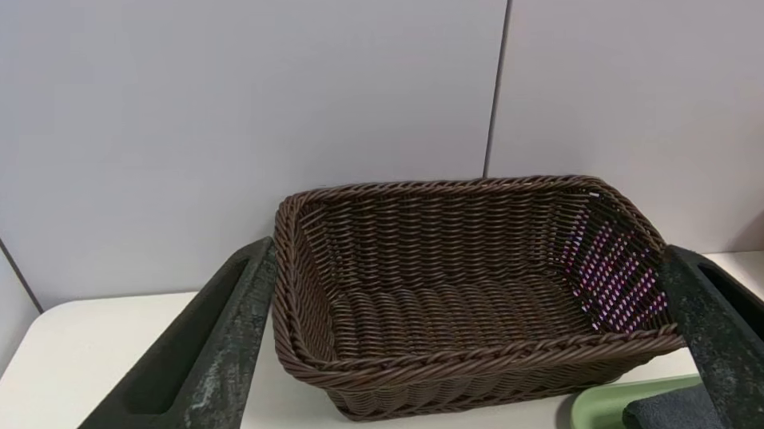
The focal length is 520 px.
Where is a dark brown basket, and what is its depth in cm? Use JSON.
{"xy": [469, 295], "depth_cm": 48.0}
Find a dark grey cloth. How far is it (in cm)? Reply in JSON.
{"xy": [671, 422], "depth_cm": 34.2}
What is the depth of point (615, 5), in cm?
38.2
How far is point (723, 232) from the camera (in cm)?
55.6
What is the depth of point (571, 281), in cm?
49.2
